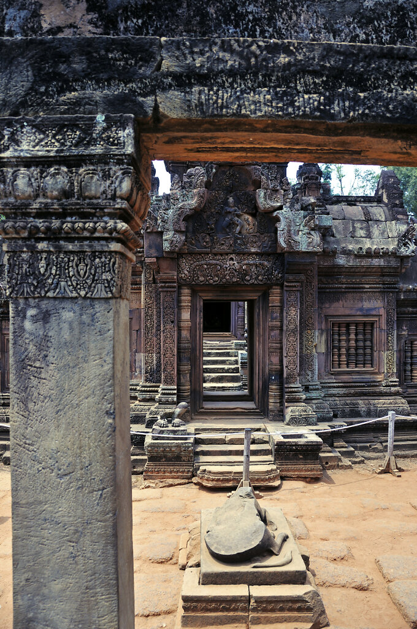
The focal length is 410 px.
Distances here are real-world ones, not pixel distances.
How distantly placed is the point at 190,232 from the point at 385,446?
20.8 ft

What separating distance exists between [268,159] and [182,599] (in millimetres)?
3925

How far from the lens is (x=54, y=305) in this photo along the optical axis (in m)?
2.13

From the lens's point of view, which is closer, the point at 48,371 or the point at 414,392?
the point at 48,371

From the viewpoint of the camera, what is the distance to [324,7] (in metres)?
2.27

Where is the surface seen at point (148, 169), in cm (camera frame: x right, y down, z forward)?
(-37, -88, 253)

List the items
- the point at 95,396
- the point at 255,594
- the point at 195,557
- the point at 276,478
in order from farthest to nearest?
the point at 276,478 → the point at 195,557 → the point at 255,594 → the point at 95,396

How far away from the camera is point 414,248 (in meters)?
9.58

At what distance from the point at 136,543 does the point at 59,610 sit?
363cm

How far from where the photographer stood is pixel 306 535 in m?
5.52

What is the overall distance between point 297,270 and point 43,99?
22.9 ft

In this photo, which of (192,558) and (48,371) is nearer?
(48,371)

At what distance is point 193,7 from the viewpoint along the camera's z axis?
223cm

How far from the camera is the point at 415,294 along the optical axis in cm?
990

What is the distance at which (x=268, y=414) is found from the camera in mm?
8859

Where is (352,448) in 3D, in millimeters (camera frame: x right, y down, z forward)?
(3089, 2866, 8867)

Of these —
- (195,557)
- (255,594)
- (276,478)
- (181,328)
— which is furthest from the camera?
(181,328)

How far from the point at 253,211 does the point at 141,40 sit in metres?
6.66

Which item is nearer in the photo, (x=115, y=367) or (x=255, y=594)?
(x=115, y=367)

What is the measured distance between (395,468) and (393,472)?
0.33 ft

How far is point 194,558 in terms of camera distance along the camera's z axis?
181 inches

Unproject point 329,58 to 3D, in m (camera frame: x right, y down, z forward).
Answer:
(0.64, -1.35, 2.19)

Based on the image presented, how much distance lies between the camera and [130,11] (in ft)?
7.29
